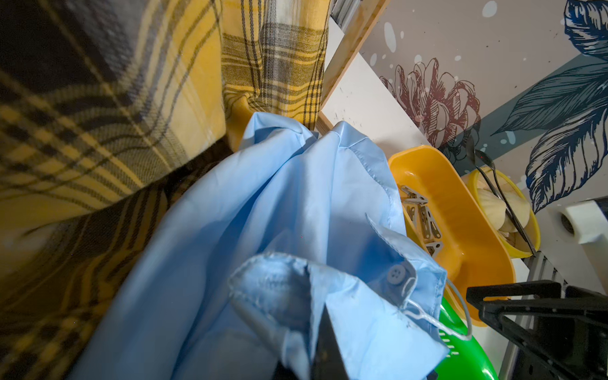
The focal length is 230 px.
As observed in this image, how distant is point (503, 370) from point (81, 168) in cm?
54.7

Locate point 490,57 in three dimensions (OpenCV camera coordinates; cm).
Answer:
(36.5, -24.4, 43.6)

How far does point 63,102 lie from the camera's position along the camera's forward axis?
6.2 cm

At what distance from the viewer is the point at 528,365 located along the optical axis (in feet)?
1.19

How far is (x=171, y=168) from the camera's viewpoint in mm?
137

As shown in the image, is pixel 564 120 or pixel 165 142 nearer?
pixel 165 142

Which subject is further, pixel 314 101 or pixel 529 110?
pixel 529 110

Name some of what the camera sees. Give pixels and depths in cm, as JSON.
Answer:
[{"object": "yellow plaid shirt", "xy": [87, 109], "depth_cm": 6.8}, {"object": "light blue shirt", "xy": [262, 214], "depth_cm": 15.0}]

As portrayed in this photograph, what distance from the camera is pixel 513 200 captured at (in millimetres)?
426

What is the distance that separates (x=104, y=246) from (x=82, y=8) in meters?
0.13

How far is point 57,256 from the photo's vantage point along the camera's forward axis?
12.1 centimetres

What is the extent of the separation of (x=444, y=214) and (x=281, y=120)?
369mm

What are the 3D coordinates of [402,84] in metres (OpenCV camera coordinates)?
(0.255, -0.257, 0.581)

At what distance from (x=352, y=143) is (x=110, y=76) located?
194 millimetres

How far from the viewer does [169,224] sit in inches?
4.77

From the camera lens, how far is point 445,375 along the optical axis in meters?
0.24

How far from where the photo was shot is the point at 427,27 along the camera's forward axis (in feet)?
1.61

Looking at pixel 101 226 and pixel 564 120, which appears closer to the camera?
pixel 101 226
